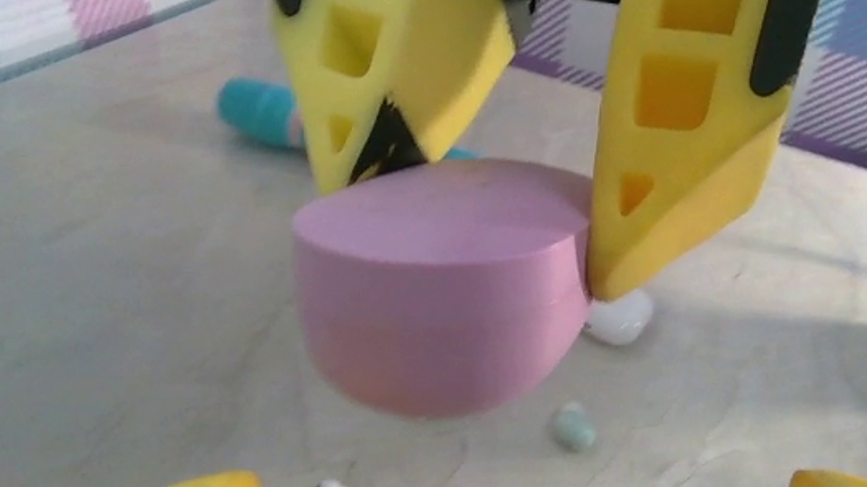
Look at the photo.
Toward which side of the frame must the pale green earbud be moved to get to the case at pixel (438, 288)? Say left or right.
Left.
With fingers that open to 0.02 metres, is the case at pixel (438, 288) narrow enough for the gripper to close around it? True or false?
False.
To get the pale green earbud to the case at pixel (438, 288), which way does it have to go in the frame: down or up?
Up.
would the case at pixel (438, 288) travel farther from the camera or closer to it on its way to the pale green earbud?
Farther.
